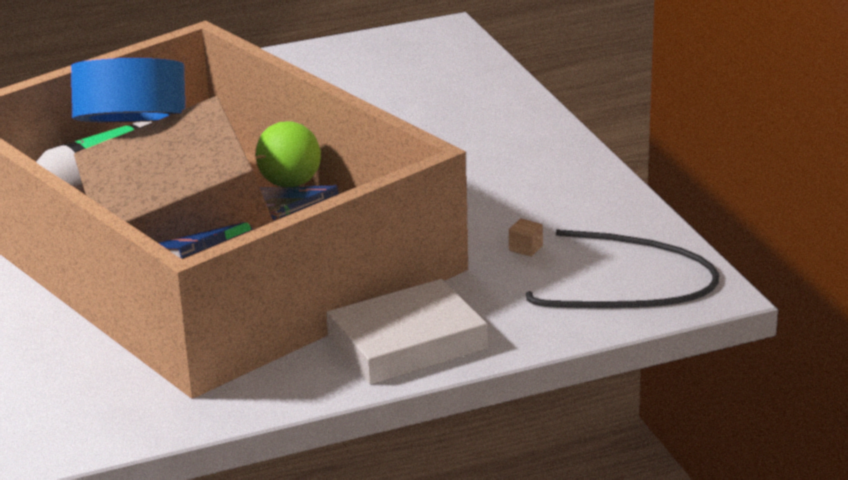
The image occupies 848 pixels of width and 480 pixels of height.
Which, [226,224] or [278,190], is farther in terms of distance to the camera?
[278,190]

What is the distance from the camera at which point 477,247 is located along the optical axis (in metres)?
1.679

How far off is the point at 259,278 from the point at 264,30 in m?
2.382

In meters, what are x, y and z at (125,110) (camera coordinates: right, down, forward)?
(-0.268, -0.116, 1.639)

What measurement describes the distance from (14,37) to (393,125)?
2.353m

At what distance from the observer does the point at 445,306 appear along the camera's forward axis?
1543 millimetres

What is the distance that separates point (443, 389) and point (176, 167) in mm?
321

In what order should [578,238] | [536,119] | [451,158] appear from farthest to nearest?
[536,119]
[578,238]
[451,158]

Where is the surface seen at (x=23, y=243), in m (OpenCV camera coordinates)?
(-0.360, 0.003, 1.640)

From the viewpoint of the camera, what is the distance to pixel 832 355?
2.021m

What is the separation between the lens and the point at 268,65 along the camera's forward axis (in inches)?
69.39

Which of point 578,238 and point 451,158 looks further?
point 578,238

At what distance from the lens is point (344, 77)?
201.1cm

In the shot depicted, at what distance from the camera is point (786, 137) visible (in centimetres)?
201.9

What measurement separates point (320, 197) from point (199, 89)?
269 mm

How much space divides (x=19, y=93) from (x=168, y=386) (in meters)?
0.385

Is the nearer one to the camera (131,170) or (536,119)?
(131,170)

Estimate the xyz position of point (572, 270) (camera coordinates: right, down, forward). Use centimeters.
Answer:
(13.3, 2.7, 163.9)

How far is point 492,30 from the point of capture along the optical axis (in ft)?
12.379

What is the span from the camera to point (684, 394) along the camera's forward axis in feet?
7.923

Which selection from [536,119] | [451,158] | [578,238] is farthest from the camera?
[536,119]

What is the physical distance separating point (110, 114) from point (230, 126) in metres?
0.151

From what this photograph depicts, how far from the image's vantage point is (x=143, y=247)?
145.6cm
